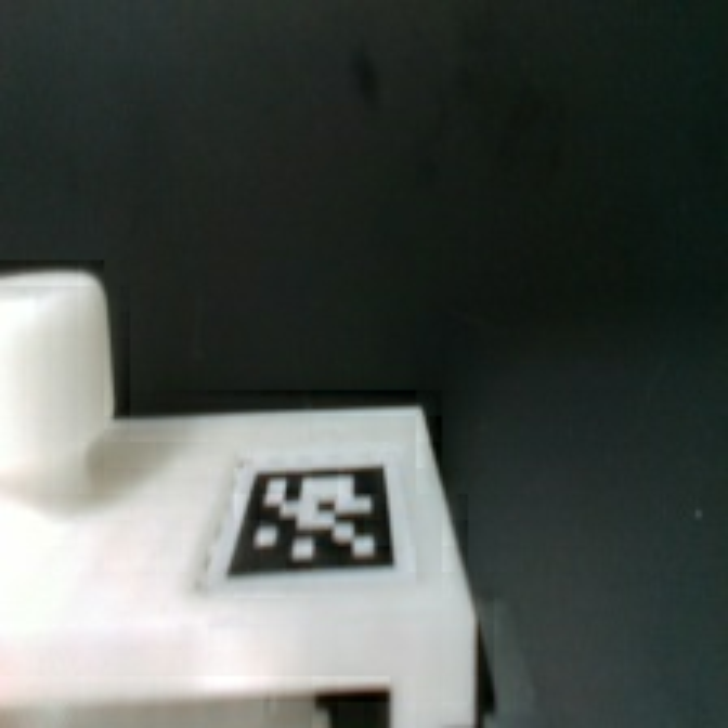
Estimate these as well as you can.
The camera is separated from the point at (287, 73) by 93 millimeters.
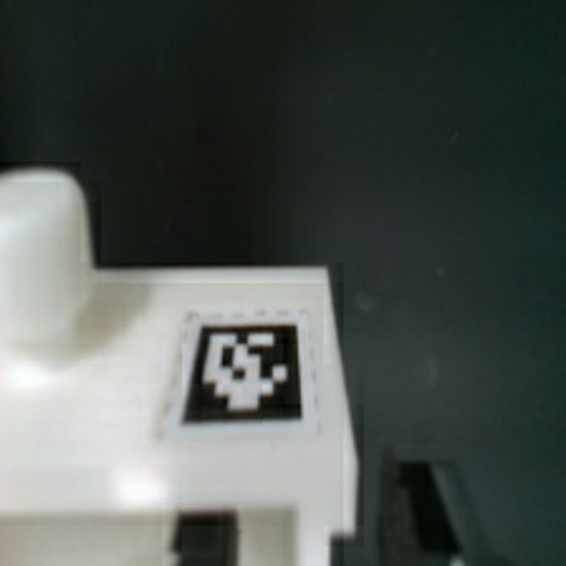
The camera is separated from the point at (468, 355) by 158 millimeters.
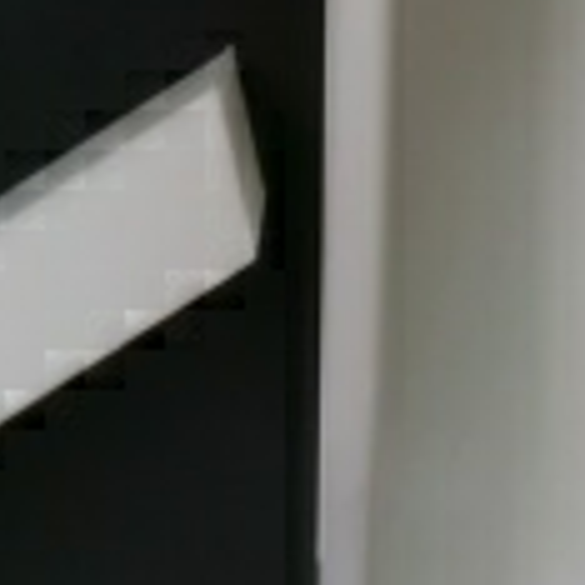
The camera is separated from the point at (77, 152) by 179 millimeters.
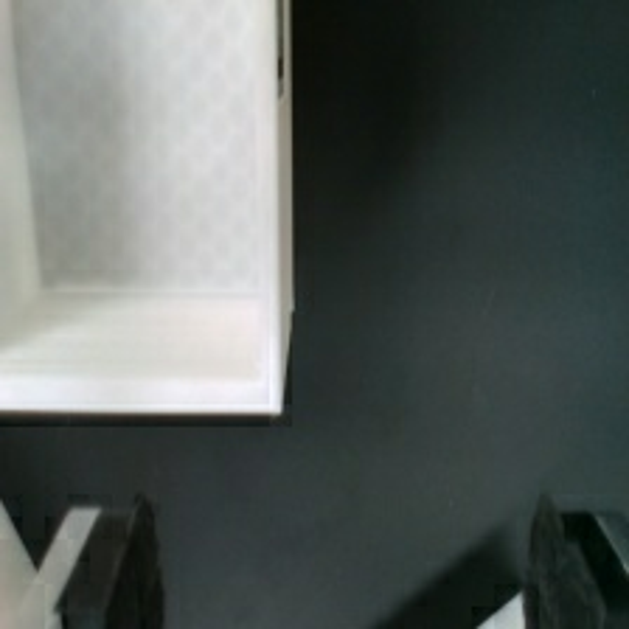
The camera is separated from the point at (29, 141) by 135 millimeters.
